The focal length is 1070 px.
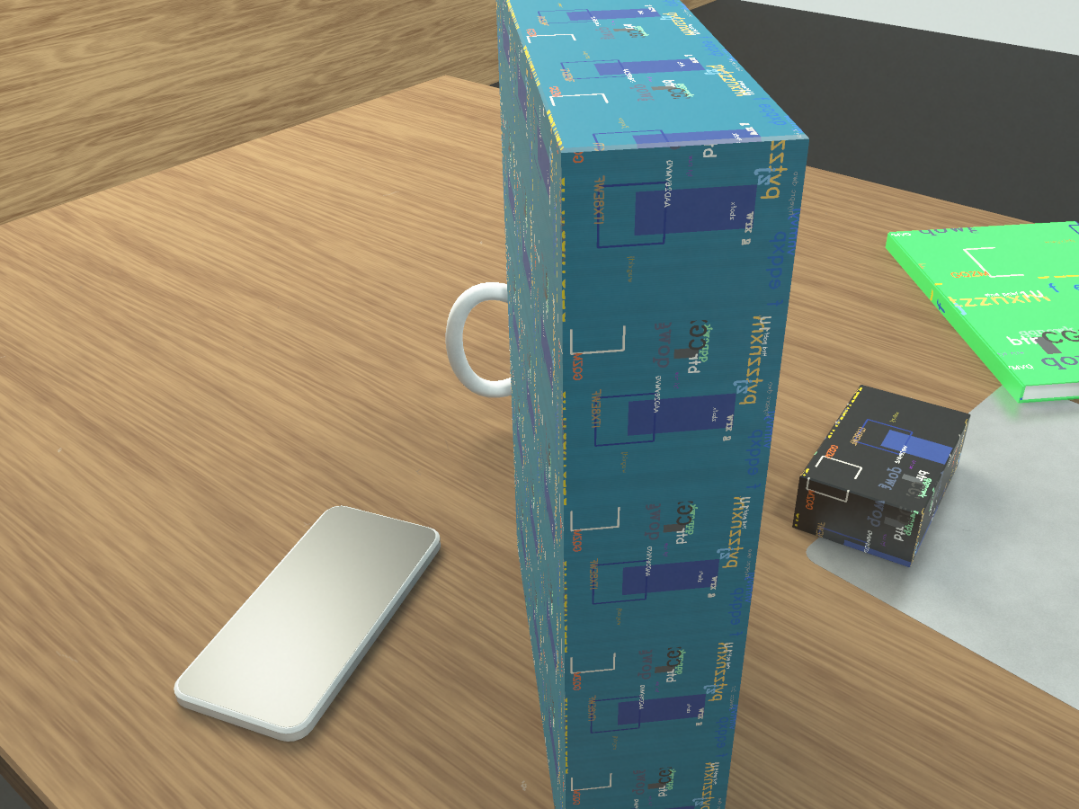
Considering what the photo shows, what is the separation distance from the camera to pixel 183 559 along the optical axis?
0.552 m

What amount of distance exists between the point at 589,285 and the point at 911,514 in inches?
12.76

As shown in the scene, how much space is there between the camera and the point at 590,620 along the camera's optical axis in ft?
1.043

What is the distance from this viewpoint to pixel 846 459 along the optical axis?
55.4 cm

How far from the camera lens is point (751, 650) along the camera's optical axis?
493 millimetres

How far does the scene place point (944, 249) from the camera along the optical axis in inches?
31.83

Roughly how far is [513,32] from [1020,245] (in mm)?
605

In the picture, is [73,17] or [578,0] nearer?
[578,0]

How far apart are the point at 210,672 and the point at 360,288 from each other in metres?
0.385

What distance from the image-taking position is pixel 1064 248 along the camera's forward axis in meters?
0.806

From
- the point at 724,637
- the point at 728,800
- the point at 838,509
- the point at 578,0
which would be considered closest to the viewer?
the point at 724,637

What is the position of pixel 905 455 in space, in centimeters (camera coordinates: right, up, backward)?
(19.1, -2.6, -55.6)

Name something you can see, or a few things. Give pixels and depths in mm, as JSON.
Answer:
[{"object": "box", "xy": [881, 474], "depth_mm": 543}]

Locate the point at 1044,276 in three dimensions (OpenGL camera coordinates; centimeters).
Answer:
(36.4, 9.2, -76.9)

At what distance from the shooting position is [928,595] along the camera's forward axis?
20.47 inches

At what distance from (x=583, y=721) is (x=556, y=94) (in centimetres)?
19.5

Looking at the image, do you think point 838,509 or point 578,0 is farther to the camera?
point 838,509

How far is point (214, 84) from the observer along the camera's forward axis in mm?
3331
